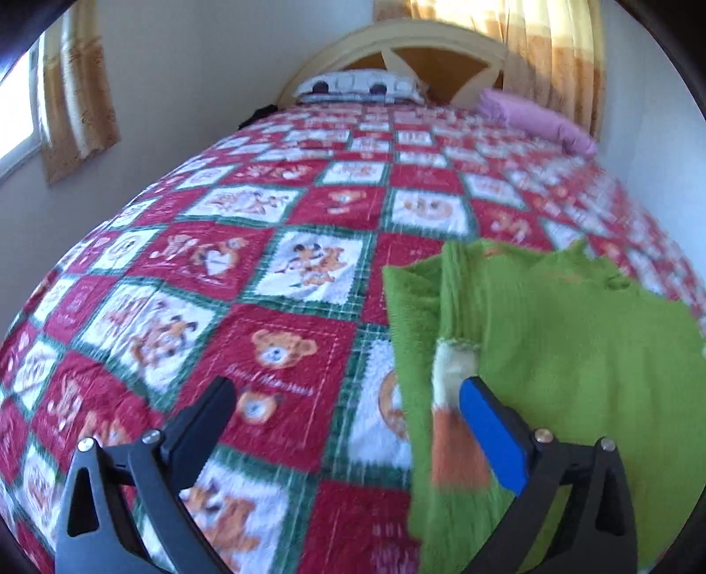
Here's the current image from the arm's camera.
[request] I need to know if the surface at (x=187, y=209) is closer than 20 inches to the camera. (Y/N)
[reply] Y.
[request] I need to know if the surface at (x=182, y=95) is closer than 20 inches to the camera. (Y/N)
[reply] N.
[request] I need to know if the surface at (x=335, y=372) is closer than 4 inches to the camera. (Y/N)
[reply] N.
[request] I need to know if the surface at (x=265, y=482) is closer than 6 inches to the camera. (Y/N)
[reply] Y.
